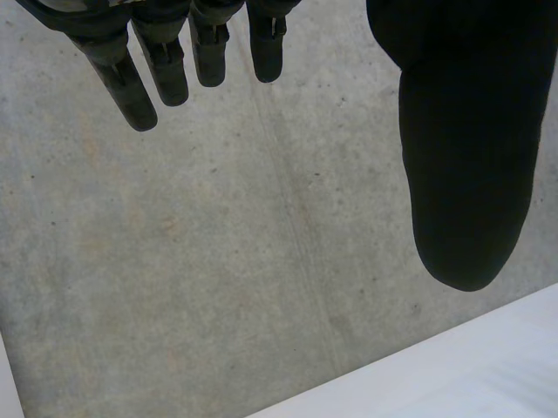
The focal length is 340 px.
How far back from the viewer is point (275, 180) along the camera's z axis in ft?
2.37

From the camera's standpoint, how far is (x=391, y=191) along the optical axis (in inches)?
30.61

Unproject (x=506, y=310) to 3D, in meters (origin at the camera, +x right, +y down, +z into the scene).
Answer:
(0.528, 0.230, 0.791)

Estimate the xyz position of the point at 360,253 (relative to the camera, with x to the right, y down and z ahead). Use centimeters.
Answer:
(17.7, 9.2, 75.2)

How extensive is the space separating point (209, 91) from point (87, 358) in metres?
0.56

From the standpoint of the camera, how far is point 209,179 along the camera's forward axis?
693mm

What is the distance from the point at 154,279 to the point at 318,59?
583 millimetres

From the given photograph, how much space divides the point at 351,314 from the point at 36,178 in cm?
67.8

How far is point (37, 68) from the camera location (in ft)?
2.10

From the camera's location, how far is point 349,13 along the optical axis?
0.79 m

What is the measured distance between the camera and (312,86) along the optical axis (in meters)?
0.76

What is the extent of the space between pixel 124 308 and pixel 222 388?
247 millimetres

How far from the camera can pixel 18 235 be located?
0.61 metres

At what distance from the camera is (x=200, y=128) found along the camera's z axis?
696 millimetres
